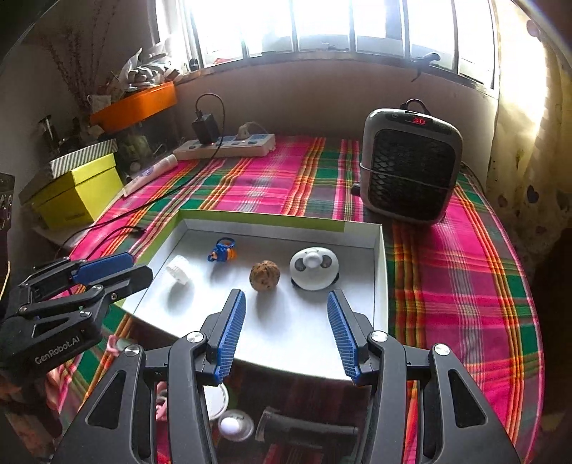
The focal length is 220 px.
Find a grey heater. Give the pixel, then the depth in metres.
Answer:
(411,164), 0.196 metres

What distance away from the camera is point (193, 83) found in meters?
0.482

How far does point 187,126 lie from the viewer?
57.0 cm

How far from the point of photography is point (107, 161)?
371 mm

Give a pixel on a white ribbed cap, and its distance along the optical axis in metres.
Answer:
(179,270), 0.200 metres

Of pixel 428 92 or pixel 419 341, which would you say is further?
pixel 428 92

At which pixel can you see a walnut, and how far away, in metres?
(265, 276), 0.183 metres

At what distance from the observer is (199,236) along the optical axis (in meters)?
0.266

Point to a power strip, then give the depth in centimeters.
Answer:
(225, 146), 43.3 centimeters

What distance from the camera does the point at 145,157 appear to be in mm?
493

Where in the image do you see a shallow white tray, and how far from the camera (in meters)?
(272, 228), 0.239 meters

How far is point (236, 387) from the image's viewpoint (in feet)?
0.462

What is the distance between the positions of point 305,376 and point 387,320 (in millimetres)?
67

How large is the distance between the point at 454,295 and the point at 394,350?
17.1 centimetres

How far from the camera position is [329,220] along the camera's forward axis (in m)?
0.213

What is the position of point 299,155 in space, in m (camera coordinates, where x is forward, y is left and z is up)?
(0.416, -0.029, 0.168)

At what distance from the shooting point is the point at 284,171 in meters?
0.367

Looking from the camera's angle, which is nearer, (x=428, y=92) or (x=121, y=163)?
(x=428, y=92)

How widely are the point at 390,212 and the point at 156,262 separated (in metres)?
0.284

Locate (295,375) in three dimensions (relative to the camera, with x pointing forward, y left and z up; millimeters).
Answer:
(123, -7, -89)

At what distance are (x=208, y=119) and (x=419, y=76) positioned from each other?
0.512m

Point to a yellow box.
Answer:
(79, 193)

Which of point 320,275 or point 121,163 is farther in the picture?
point 121,163
